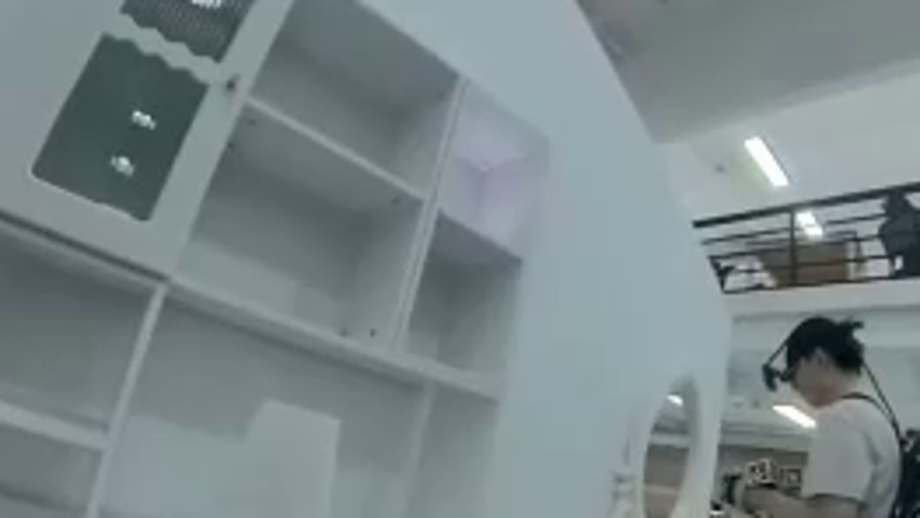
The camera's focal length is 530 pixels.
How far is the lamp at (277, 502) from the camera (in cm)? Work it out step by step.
True size ≈ 12.0 cm
Opposite edges: (237, 498), (331, 508)
Apparent size = √((331 - 237)² + (508 - 498)²) = 95 px
Distance from the camera = focal length · true size / apparent size = 530 · 12.0 / 95 = 66.9 cm
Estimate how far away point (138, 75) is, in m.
0.681
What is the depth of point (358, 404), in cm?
115.2
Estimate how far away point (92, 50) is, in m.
0.640
